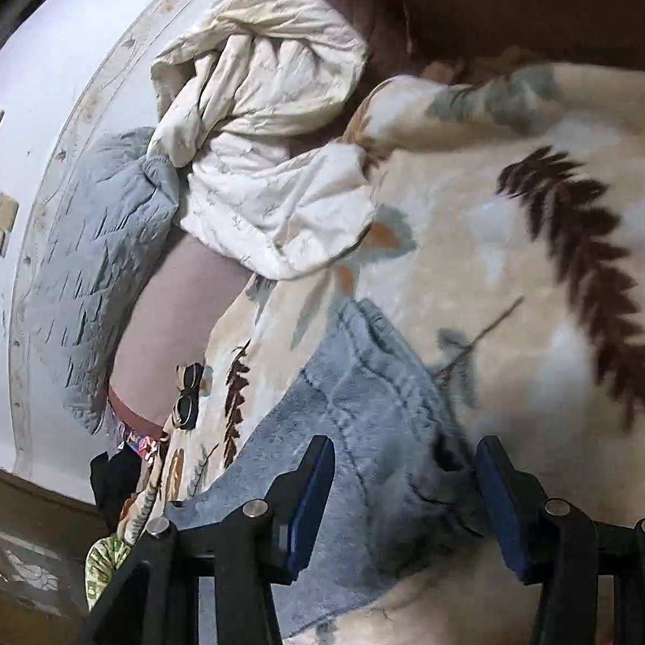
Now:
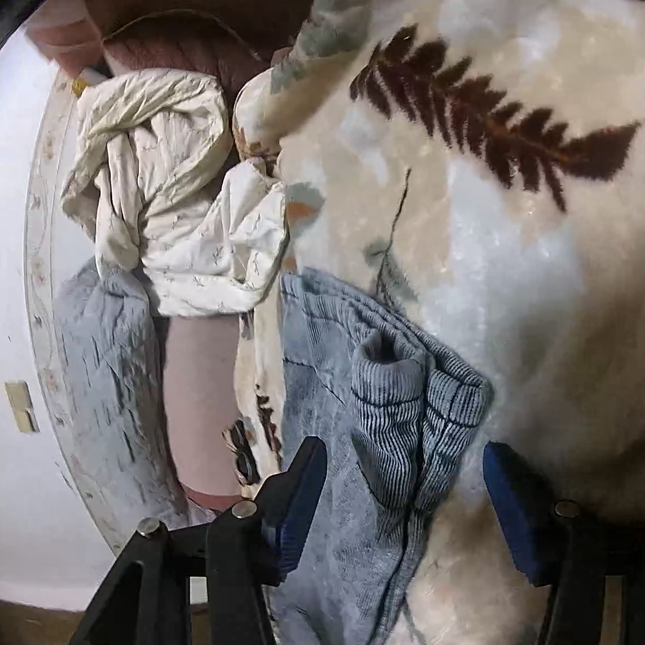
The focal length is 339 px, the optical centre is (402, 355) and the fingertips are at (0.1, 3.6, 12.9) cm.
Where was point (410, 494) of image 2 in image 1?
[400, 565]
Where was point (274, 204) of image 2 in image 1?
[359, 209]
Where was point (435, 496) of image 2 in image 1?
[417, 570]
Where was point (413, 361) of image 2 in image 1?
[461, 476]
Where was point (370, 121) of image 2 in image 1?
[513, 227]
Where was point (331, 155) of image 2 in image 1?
[448, 215]
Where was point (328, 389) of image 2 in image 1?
[336, 424]
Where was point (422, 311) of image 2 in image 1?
[473, 421]
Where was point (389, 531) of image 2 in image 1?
[370, 584]
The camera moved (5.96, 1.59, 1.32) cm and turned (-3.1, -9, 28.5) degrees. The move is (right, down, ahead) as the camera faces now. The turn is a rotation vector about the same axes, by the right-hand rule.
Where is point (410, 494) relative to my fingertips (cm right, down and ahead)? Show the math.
In image 1: (400, 565)
Lens distortion: too large to triangulate
Estimated depth ≈ 11.8 cm
Right of the camera ≈ 0.3 cm
Down from the camera ≈ 5.1 cm
Offset = (right, down, depth) - fingertips = (0.3, 5.1, 11.8) - (0.1, 3.6, 12.9) = (0.2, 1.5, -1.1) cm
Would the fingertips close on that exact spot? maybe
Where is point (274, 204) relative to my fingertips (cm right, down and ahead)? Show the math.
In image 1: (359, 209)
Lens distortion: too large to triangulate
Estimated depth ≈ 27.7 cm
Right of the camera ≈ -11.9 cm
Down from the camera ≈ -14.1 cm
Offset = (right, down, depth) - fingertips = (-11.9, -14.1, 27.7) - (0.1, 3.6, 12.9) = (-12.0, -17.7, 14.8) cm
Would the fingertips close on that exact spot? no
